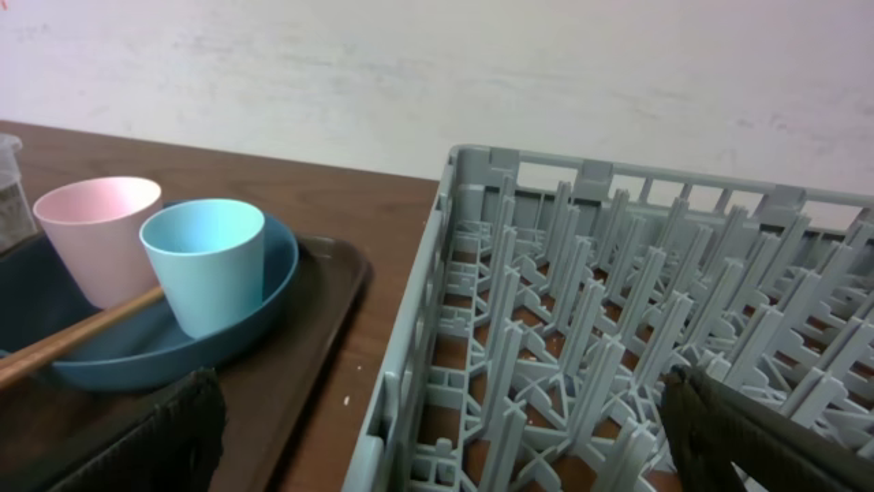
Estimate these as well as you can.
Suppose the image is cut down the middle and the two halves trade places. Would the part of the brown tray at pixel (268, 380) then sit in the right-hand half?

Yes.

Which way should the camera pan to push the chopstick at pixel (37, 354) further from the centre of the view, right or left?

Right.

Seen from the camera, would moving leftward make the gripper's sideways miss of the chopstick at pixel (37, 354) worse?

No.

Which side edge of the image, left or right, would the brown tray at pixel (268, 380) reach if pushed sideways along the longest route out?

Right.

